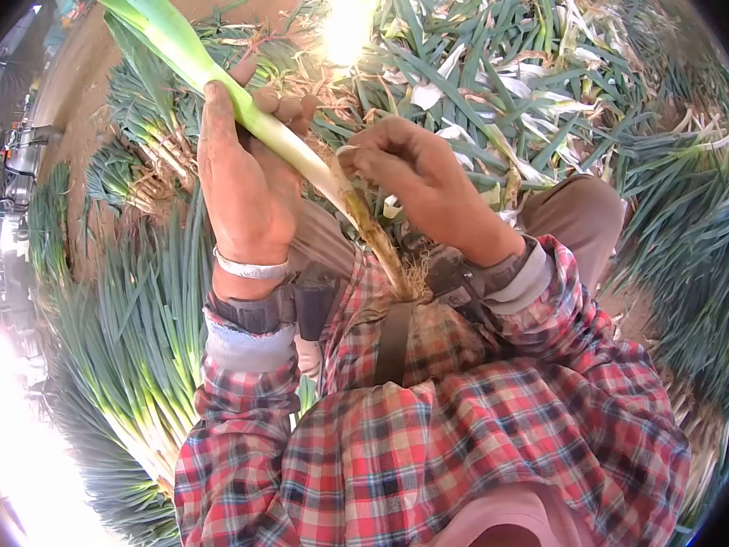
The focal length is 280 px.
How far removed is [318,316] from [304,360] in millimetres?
261

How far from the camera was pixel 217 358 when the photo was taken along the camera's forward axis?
0.689 ft

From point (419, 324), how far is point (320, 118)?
62.6cm

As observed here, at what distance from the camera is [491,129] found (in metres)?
0.552

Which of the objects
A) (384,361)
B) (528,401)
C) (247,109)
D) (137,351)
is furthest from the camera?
(137,351)

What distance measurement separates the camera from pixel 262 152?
7.61 inches

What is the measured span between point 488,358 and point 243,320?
237 mm

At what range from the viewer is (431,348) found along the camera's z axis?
29.5cm

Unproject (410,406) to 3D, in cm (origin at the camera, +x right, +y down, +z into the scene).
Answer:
(3.3, 9.5, 18.4)

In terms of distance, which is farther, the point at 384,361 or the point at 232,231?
the point at 384,361

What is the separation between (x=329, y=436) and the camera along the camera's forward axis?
0.211 m

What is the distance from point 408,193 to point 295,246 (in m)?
0.231

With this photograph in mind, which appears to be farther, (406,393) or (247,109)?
(406,393)

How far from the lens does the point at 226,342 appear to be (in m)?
0.195

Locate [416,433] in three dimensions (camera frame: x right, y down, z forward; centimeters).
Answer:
(3.6, 10.9, 16.7)

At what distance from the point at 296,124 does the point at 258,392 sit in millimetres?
231

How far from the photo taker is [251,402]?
228 millimetres

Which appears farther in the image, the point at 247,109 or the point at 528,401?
the point at 528,401

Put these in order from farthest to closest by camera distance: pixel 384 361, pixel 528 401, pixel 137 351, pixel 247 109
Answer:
pixel 137 351, pixel 384 361, pixel 528 401, pixel 247 109

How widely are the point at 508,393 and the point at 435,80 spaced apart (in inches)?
27.19

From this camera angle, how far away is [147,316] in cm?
64.8

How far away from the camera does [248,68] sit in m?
0.148

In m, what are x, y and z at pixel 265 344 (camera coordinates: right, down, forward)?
(-0.078, 0.056, 0.207)
